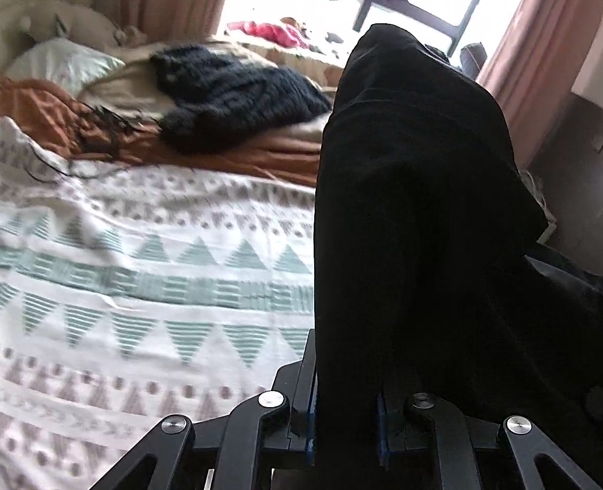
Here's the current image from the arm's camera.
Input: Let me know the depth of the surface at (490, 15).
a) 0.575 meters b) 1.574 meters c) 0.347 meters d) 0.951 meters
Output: b
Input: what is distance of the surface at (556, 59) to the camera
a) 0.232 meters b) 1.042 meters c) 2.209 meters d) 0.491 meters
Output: b
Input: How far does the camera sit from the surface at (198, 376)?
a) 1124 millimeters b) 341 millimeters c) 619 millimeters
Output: b
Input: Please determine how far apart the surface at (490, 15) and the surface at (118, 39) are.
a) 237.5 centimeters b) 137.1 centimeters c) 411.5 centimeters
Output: a
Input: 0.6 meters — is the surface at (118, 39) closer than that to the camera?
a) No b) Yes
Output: a
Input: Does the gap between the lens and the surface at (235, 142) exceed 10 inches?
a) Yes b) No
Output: a
